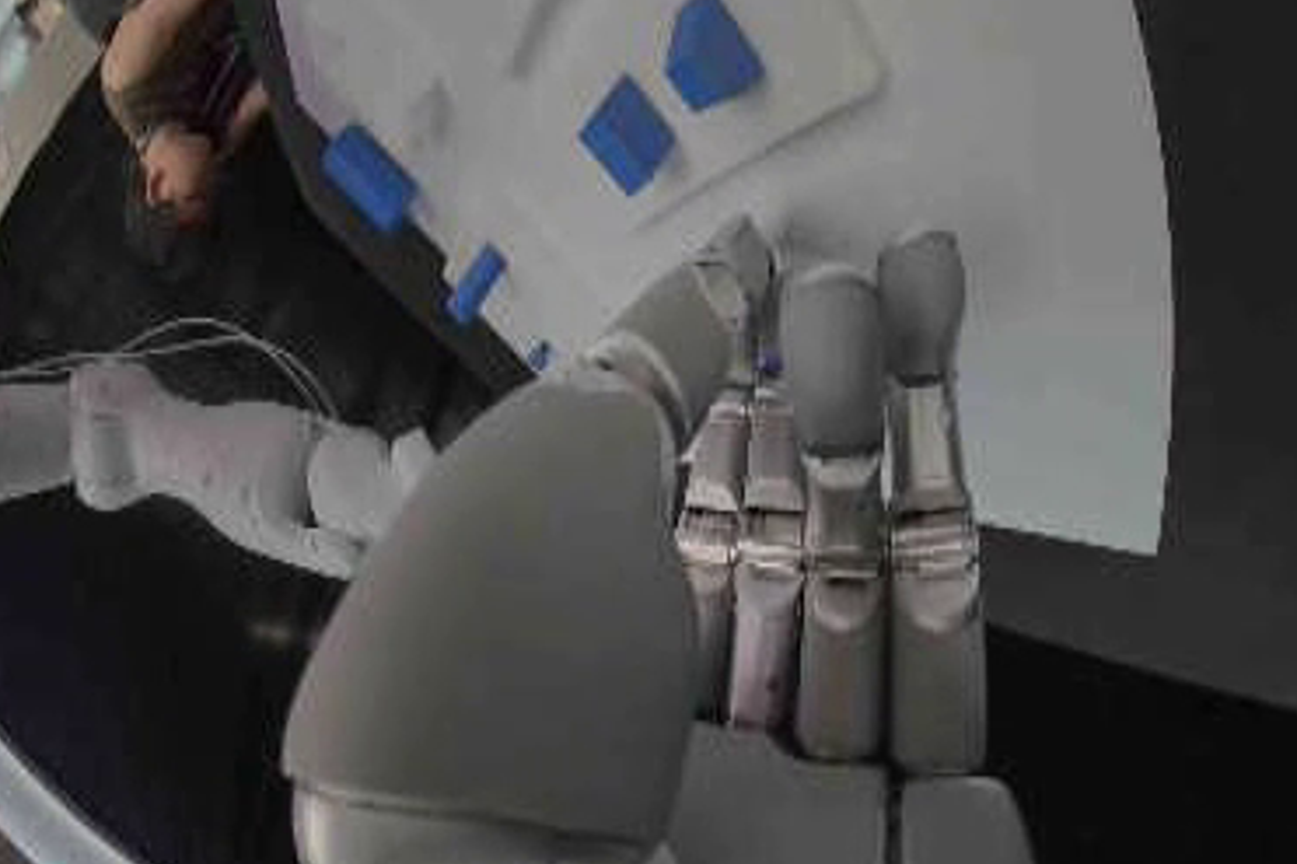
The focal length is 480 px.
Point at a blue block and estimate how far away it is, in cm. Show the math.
Location: (711, 57)
Endpoints: (679, 14), (733, 96)
Size in the image = √((733 − 679)² + (96 − 14)²) = 98 px
Real size ≈ 1.8 cm
Depth = focal length × real size ÷ size in the image = 480 × 1.8 ÷ 98 = 8.8 cm
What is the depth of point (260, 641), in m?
1.00
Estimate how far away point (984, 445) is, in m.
0.14
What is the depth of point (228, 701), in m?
0.98
